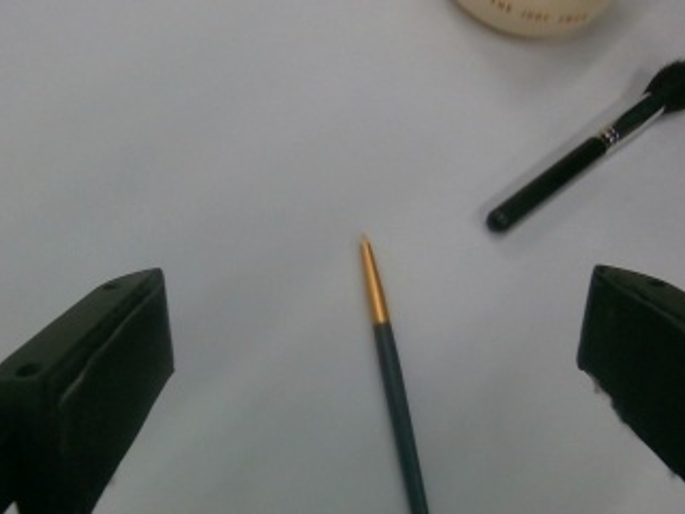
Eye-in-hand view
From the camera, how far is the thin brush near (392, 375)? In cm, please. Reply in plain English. The distance from the camera to the thin brush near (392, 375) is 18.6 centimeters.
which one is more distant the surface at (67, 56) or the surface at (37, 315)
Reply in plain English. Comparing the surface at (37, 315) and the surface at (67, 56), the more distant object is the surface at (67, 56).
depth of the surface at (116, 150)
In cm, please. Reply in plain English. Along the camera's viewing axis, the surface at (116, 150) is 20.7 centimeters out.
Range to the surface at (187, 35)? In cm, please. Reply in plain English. Looking through the camera, the surface at (187, 35) is about 23.3 centimeters away.
